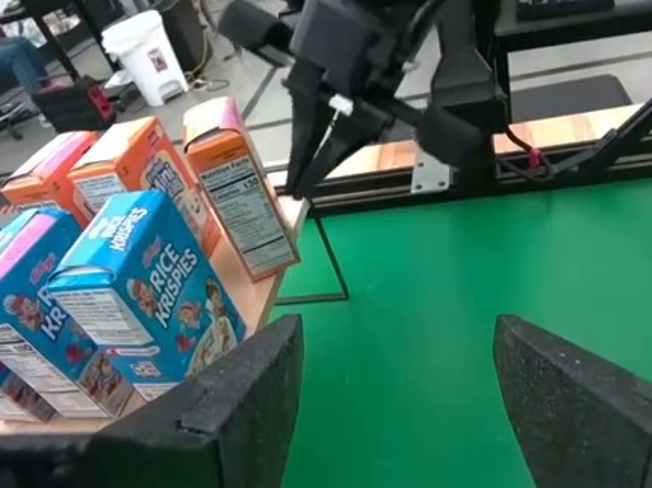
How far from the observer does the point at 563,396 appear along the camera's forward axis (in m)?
0.075

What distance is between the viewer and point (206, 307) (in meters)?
0.308

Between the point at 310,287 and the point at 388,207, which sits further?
the point at 388,207

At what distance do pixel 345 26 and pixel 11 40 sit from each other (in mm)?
4544

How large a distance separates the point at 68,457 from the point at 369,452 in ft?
1.356

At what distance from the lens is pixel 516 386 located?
0.092 meters

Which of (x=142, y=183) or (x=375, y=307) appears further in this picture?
(x=375, y=307)

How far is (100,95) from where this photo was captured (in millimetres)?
3717

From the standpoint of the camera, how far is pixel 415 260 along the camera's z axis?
57.3 centimetres

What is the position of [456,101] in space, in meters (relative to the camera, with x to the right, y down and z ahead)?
(0.145, -0.158, 0.537)

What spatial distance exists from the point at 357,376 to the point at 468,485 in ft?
0.478

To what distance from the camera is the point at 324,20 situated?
260mm

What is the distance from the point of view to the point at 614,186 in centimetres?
56.4

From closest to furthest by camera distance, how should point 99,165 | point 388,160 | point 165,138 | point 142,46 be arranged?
point 99,165, point 165,138, point 388,160, point 142,46

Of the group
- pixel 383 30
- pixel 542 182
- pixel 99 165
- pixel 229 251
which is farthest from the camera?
pixel 542 182

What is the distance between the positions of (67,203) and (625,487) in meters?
0.393

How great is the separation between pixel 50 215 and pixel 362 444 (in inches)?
11.76

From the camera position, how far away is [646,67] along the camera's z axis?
2426mm

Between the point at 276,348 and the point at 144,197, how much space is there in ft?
0.725

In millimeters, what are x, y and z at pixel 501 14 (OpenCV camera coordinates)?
(330, -432, 901)

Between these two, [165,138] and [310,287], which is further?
[310,287]

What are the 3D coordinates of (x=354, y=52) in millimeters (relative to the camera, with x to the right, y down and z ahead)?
(16, -103, 263)

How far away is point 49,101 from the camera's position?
3.722 metres
